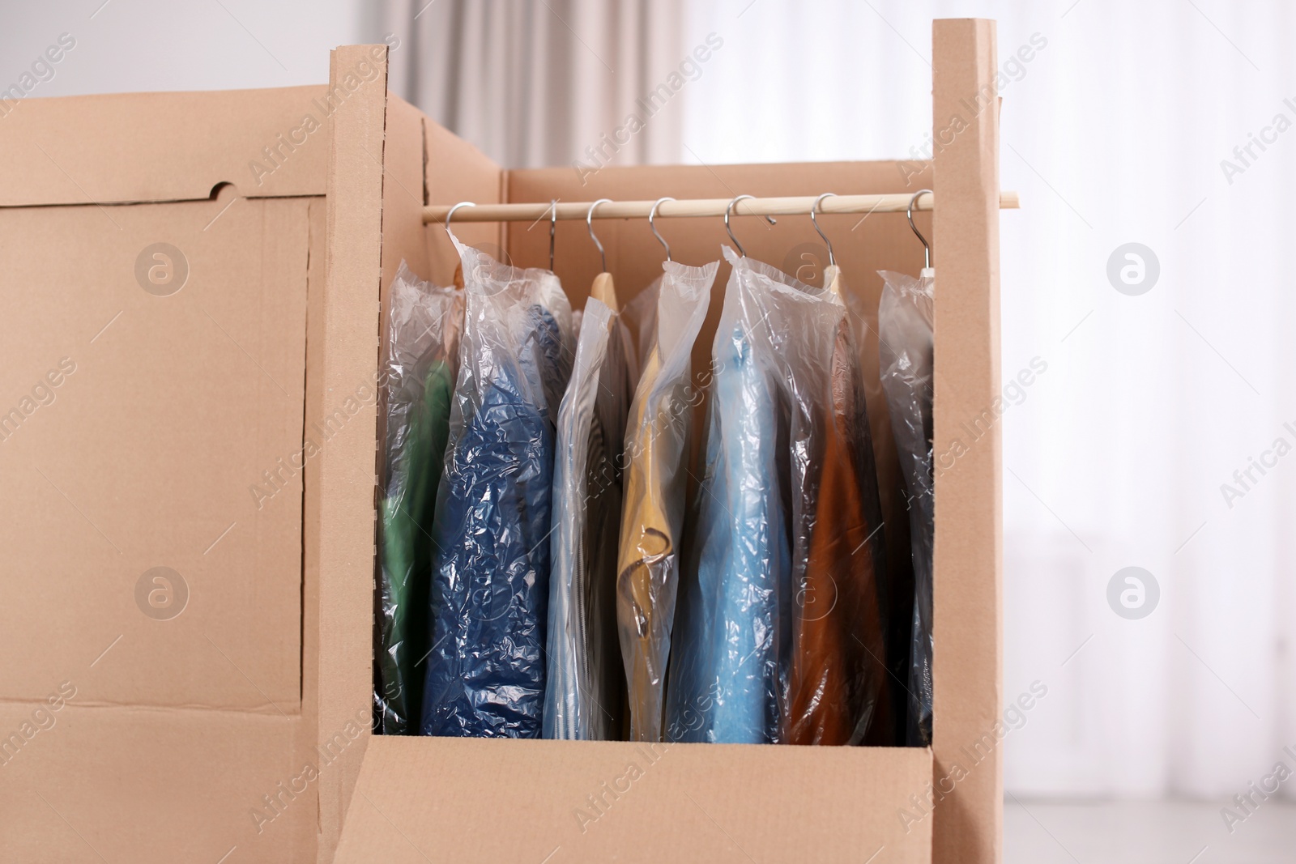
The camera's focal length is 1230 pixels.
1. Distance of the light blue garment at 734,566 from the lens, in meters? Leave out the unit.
1.27
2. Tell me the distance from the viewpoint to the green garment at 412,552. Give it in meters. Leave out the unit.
1.33
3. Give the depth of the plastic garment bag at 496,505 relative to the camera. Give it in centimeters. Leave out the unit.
129
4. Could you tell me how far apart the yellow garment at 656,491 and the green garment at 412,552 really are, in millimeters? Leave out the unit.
275
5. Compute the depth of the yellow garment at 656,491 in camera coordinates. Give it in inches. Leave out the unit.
50
